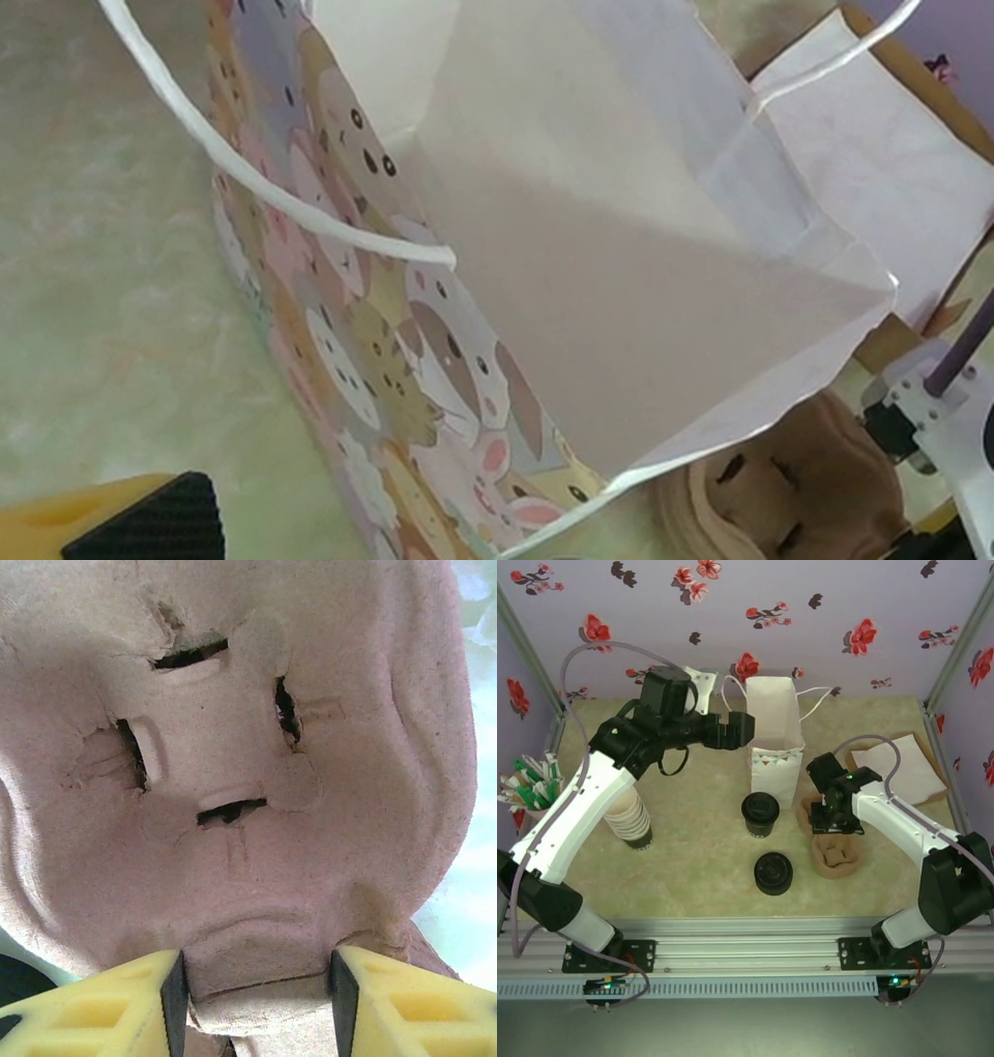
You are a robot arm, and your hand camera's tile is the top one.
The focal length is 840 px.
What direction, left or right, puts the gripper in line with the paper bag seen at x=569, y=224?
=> left
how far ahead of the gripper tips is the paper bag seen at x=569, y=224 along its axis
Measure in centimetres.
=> 25.5 centimetres
